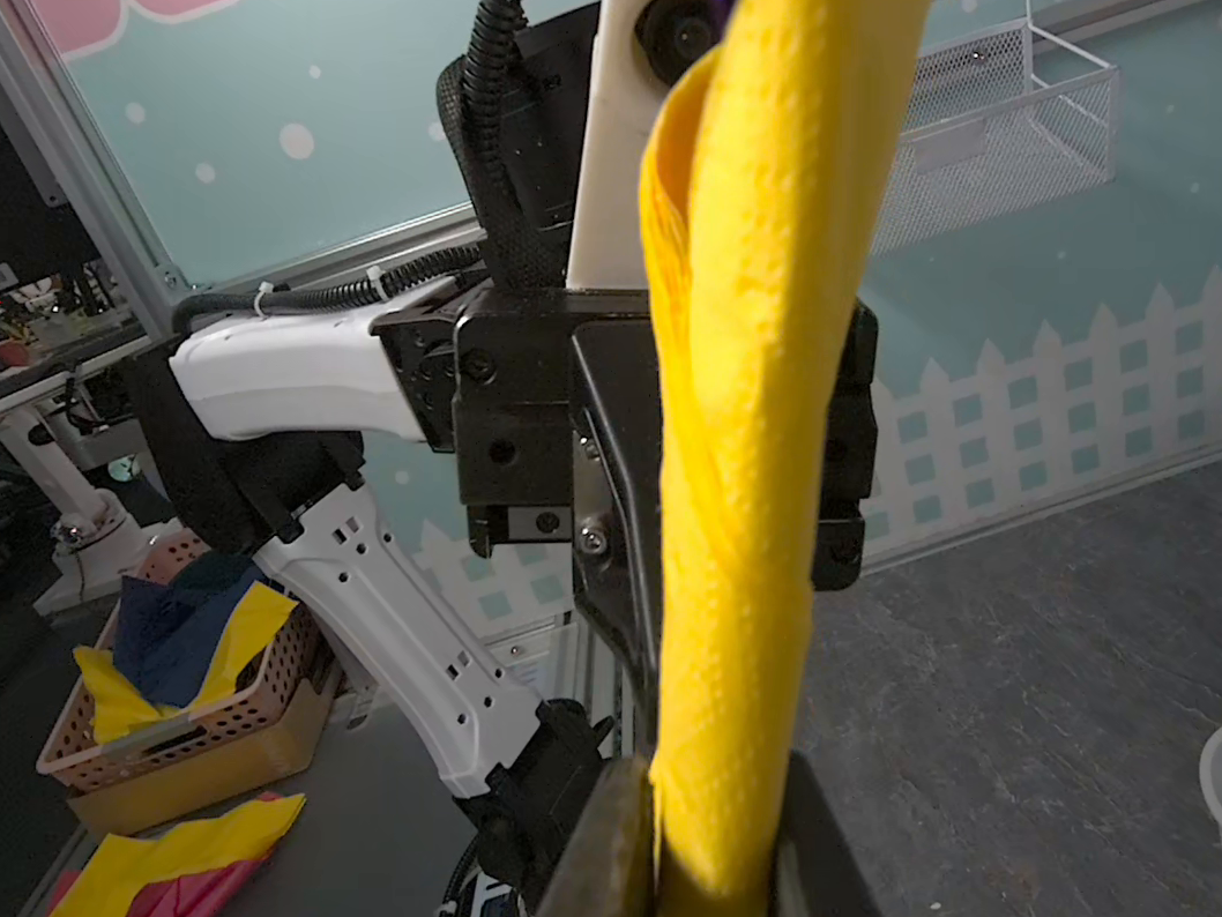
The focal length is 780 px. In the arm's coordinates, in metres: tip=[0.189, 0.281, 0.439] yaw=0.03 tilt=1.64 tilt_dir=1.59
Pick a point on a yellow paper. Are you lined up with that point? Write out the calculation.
Yellow paper: pixel (779, 121)
Where the gripper would land if it went straight down: below the image
Offset right in the image ≈ 0.025 m
Offset up in the image ≈ -0.004 m
Image right, in the arm's axes = (cos(yaw), sin(yaw)) = (cos(0.03), sin(0.03)) = (1.000, 0.030)
Image up, in the arm's axes = (-sin(yaw), cos(yaw)) = (-0.030, 1.000)
Move = offset right × image right + offset up × image up = 0.025 × (1.000, 0.030) + (-0.004) × (-0.030, 1.000) = (0.025, -0.003) m
Goal = tip + move = (0.189, 0.281) + (0.025, -0.003) = (0.214, 0.278) m
Length of the move = √(0.025² + (-0.003)²) = 0.025 m
Lined up (within 0.02 m)? 0.025 ≥ 0.02, so no
